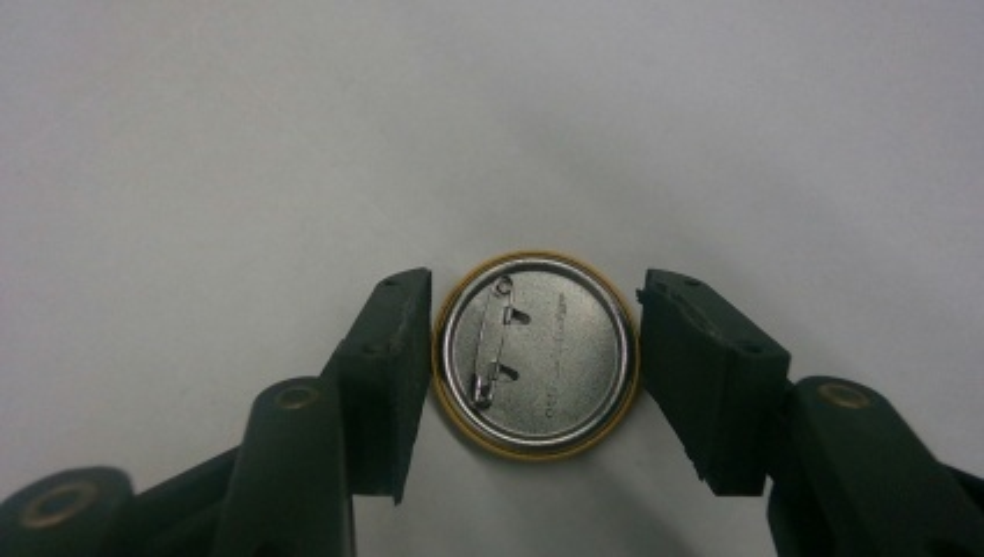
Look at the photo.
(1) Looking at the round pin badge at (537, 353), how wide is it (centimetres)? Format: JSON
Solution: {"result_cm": 3.8}
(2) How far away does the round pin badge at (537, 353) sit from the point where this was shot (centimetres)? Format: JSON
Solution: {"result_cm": 9.4}
